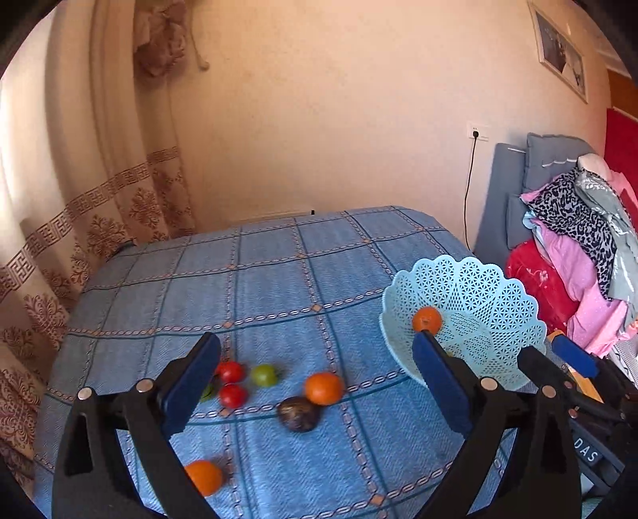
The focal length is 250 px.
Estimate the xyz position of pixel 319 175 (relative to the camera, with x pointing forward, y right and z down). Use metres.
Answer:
(1.084, 0.015, -0.406)

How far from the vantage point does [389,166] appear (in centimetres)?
109.8

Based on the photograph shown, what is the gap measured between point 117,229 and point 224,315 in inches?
18.72

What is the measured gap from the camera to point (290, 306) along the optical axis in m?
0.345

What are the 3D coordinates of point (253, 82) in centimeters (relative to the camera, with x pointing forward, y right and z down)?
(79.2, -26.5, -75.2)

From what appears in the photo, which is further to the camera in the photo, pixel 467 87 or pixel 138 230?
pixel 467 87

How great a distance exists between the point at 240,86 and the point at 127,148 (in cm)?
54.5

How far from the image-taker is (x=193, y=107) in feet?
2.620

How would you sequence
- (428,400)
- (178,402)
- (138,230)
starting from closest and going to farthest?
1. (178,402)
2. (428,400)
3. (138,230)

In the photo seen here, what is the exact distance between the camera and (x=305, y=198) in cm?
113.5

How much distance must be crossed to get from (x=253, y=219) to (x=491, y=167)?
4.718 ft

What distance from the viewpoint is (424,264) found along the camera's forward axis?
0.319 metres

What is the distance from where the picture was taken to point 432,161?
1104 mm

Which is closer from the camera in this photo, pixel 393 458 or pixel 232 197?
pixel 393 458

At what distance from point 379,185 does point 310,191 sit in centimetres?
34.6

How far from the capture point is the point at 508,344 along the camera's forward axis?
0.229m

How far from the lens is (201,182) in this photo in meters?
1.003
